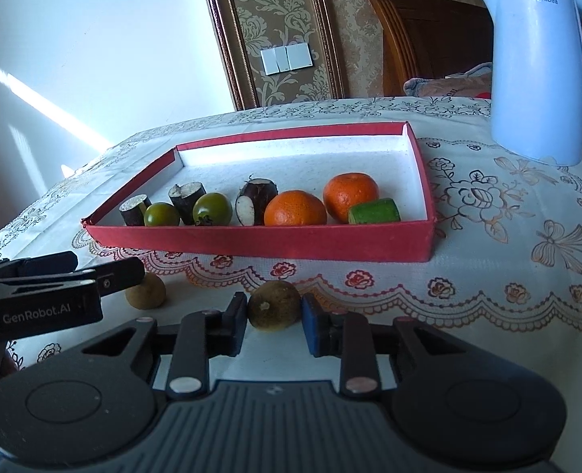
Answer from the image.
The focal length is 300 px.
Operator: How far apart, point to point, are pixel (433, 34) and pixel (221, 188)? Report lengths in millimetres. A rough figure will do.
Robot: roughly 1257 mm
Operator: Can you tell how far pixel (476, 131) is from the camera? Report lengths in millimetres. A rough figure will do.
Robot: About 346 mm.
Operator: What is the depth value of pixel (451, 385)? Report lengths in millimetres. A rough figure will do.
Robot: Close to 53 mm.
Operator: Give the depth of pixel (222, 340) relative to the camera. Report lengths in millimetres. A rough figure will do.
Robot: Approximately 95 mm.
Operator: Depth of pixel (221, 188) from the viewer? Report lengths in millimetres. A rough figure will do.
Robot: I'd estimate 329 mm.
